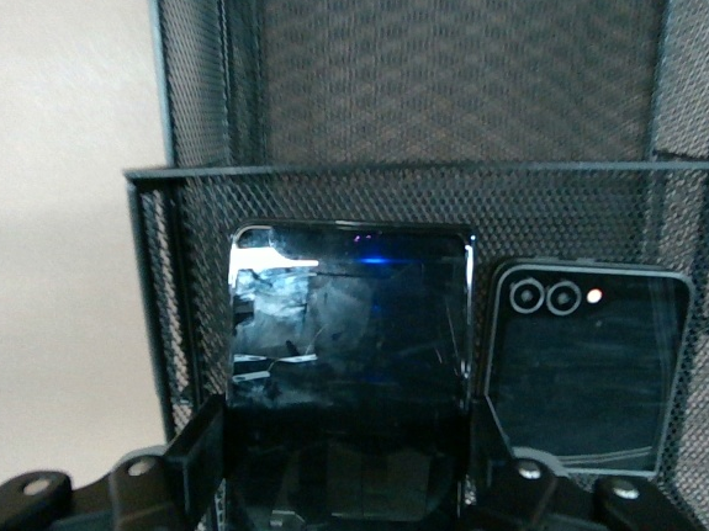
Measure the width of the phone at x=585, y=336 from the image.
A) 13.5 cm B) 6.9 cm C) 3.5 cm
B)
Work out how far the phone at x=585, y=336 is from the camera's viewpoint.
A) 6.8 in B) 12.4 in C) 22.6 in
A)
